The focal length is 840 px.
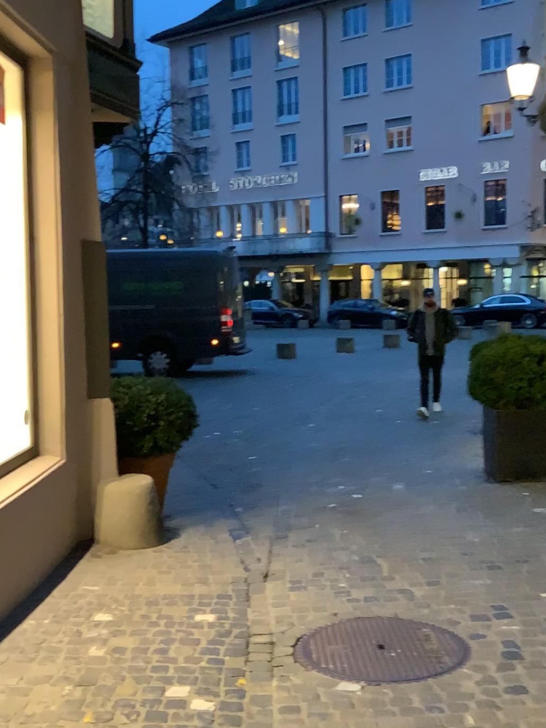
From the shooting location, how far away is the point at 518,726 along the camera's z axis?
2784mm

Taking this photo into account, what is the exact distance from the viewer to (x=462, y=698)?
9.89 ft

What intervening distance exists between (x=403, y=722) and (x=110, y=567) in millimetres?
2263

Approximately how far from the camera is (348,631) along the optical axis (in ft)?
12.3

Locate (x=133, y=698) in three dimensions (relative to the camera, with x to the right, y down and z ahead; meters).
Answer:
(-0.50, 1.21, 3.10)

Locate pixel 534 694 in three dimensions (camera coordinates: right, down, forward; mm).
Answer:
(928, 1173, 3003)

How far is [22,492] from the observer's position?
4.19 meters

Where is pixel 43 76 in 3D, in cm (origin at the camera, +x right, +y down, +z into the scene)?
(-131, -164, 482)

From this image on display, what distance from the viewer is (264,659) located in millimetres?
3459

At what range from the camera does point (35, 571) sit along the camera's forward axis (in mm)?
4377

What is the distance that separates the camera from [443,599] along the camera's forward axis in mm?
4084

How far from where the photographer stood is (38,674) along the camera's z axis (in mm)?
3282

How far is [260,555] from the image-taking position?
4.90 metres
